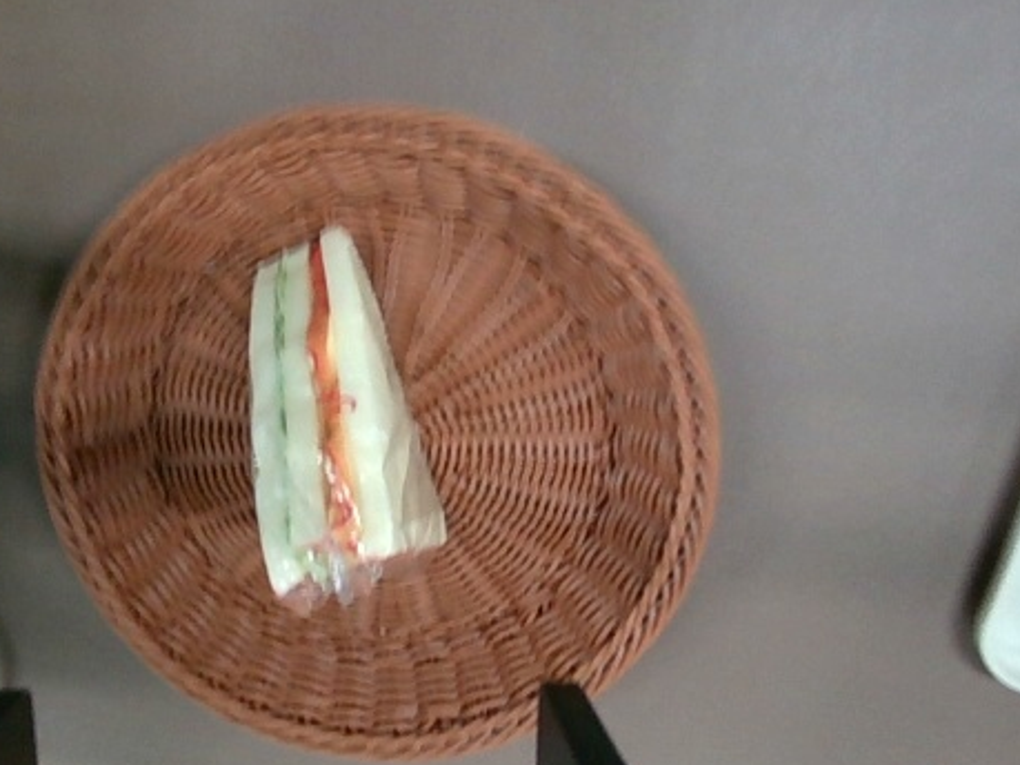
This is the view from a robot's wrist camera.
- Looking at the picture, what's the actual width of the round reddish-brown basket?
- 29.0 cm
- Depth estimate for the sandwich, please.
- 31.8 cm
